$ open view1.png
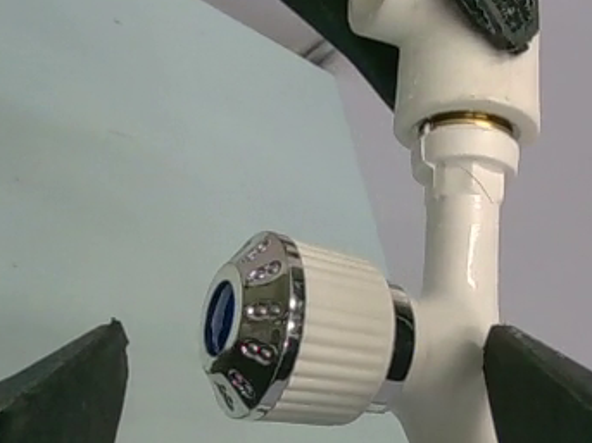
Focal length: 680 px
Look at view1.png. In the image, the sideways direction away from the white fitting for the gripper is left.
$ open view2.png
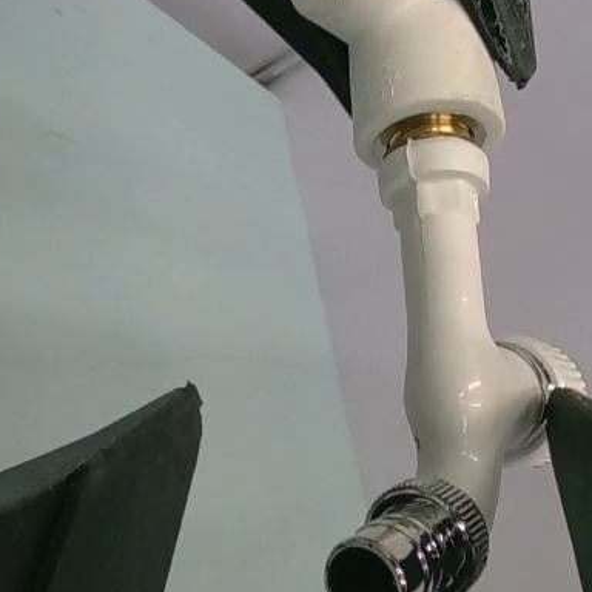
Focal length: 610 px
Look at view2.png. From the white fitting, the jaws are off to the left as seen in the photo.
